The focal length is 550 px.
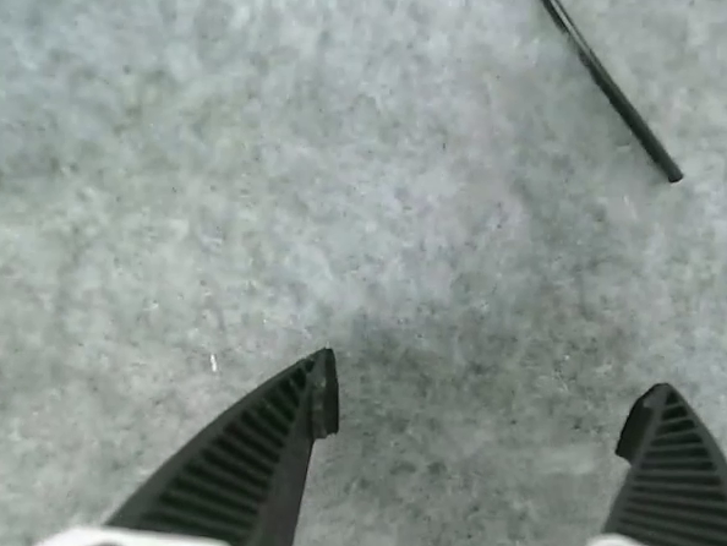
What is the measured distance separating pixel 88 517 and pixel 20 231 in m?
0.067

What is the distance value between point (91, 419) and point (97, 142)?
0.064 m

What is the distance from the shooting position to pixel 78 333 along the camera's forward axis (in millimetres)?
130

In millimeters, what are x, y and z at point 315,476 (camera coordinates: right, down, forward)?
(-12, 51, 137)

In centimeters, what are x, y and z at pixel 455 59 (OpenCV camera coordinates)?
(2.5, -5.7, 14.7)

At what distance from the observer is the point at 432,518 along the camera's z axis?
0.141 meters

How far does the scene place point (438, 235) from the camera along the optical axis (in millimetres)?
144

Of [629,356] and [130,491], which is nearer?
[130,491]

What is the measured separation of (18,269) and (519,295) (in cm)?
12.2

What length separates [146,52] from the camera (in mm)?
135

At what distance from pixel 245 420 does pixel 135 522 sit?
2.7 cm

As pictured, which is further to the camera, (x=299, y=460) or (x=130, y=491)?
(x=130, y=491)

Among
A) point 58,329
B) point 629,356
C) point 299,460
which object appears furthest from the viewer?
point 629,356

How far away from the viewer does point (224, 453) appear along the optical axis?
9.4cm

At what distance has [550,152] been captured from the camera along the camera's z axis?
15.0 cm

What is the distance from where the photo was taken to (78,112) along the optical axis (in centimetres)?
13.2

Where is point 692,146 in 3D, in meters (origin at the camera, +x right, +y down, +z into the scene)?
(0.094, -0.036, 0.156)

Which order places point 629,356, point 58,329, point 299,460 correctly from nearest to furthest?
point 299,460, point 58,329, point 629,356

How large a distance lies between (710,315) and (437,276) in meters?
0.082

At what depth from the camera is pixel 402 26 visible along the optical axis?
14.5cm

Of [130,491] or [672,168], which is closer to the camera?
[130,491]

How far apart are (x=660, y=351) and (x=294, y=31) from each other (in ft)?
0.430

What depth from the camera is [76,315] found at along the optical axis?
130 mm
